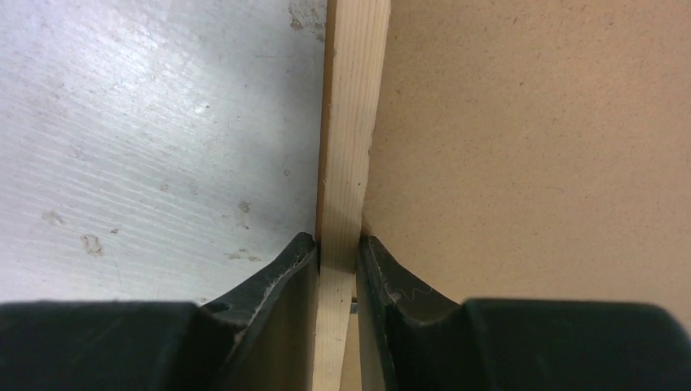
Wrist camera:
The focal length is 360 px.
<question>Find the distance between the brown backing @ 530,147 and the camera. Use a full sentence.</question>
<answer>The camera sees the brown backing @ 530,147 at a depth of 14.2 centimetres.</answer>
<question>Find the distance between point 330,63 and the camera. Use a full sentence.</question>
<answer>The camera sees point 330,63 at a depth of 10.8 centimetres.</answer>
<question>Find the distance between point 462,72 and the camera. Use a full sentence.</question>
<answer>The camera sees point 462,72 at a depth of 12.2 centimetres.</answer>
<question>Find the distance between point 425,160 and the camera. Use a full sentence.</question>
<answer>The camera sees point 425,160 at a depth of 13.9 centimetres.</answer>
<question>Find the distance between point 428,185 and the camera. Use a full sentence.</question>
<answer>The camera sees point 428,185 at a depth of 14.5 centimetres.</answer>
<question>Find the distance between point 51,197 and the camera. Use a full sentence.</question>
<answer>The camera sees point 51,197 at a depth of 12.8 centimetres.</answer>
